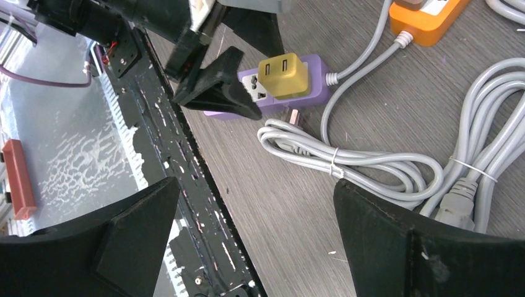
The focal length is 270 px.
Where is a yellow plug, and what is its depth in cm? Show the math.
Pixel: (283, 71)
Edge pixels: (259, 82), (307, 72)
Apparent size = √((307 − 259)² + (82 − 72)²) = 49 px
Physical size ≈ 4.8 cm
Depth = focal length × physical size ÷ apparent size = 270 × 4.8 ÷ 49 = 26.4 cm
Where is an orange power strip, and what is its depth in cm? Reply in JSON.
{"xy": [427, 21], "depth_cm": 23.3}
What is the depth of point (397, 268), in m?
0.08
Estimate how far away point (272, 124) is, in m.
0.29
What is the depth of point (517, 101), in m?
0.22
